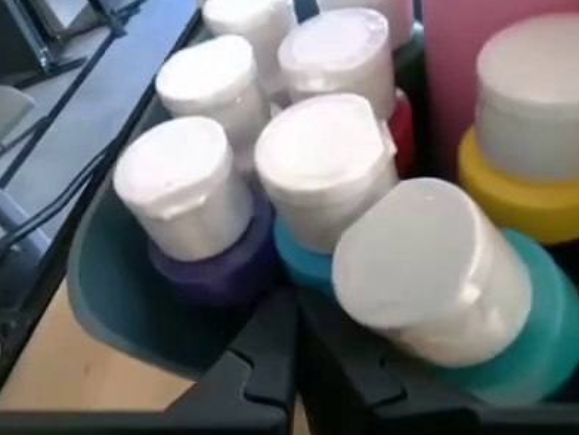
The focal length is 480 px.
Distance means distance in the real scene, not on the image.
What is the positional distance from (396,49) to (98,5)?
266.1 cm

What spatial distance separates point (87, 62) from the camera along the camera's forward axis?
7.124 feet

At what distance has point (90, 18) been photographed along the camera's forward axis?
2416mm

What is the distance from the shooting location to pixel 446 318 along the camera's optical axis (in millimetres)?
70

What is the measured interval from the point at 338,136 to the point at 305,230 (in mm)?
19

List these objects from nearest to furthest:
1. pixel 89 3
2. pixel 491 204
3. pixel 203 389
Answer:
pixel 203 389 < pixel 491 204 < pixel 89 3

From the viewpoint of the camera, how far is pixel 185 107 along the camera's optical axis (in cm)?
11.6

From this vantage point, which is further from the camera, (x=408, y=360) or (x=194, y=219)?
(x=194, y=219)

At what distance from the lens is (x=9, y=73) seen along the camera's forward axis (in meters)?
2.16

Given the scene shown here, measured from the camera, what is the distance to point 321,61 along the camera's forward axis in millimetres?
110

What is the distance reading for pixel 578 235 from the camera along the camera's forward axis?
0.11m

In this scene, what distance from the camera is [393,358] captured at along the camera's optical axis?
0.233 ft

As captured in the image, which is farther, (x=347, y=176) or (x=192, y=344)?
(x=192, y=344)

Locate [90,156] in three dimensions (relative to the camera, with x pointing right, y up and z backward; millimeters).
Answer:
(-723, 223, -1690)

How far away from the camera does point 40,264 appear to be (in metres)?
0.23

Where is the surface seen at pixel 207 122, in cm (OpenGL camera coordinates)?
(-1.9, 2.1, -10.7)

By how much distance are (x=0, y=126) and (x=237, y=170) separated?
515 millimetres

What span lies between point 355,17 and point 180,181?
0.195ft

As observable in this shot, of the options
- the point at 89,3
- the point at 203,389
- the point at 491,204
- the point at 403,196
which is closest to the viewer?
the point at 203,389

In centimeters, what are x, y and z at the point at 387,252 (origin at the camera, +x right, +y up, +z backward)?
(1.6, -0.6, -7.9)

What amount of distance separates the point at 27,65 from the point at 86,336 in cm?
237.4

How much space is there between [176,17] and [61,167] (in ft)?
3.24
